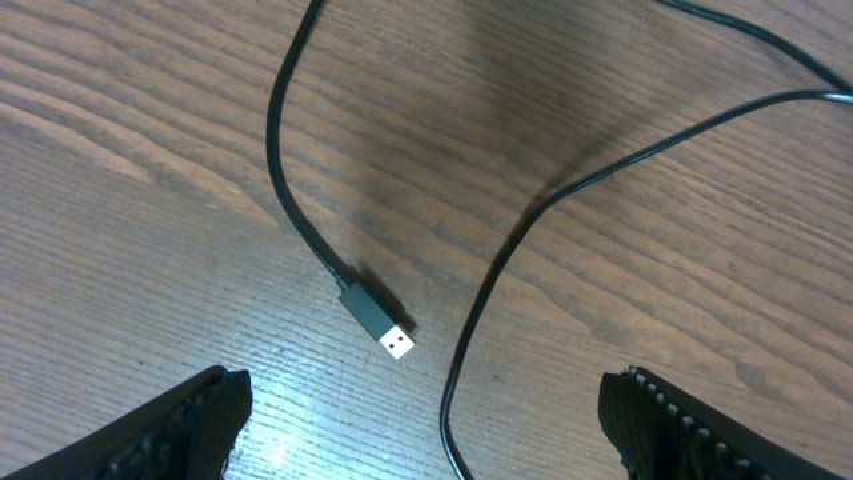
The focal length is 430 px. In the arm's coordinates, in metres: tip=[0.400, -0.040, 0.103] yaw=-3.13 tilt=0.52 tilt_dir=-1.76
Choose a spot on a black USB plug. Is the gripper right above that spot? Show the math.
Black USB plug: at (360, 300)
Where the gripper would land: (401, 326)
Offset right in the picture: about -0.018 m
Offset up in the picture: about 0.012 m
Picture right, in the arm's axes = (cos(yaw), sin(yaw)) = (cos(-3.13), sin(-3.13)) = (-1.000, -0.012)
Picture up, in the arm's axes = (-sin(yaw), cos(yaw)) = (0.012, -1.000)
Move = offset right * picture right + offset up * picture up = -0.018 * (-1.000, -0.012) + 0.012 * (0.012, -1.000) = (0.018, -0.012) m
Goal = tip + move = (0.400, -0.040) + (0.018, -0.012) = (0.418, -0.052) m
Distance to move = sqrt(0.018^2 + (-0.012)^2) = 0.022 m
Lined up (within 0.02 m)? 0.022 >= 0.02, so no
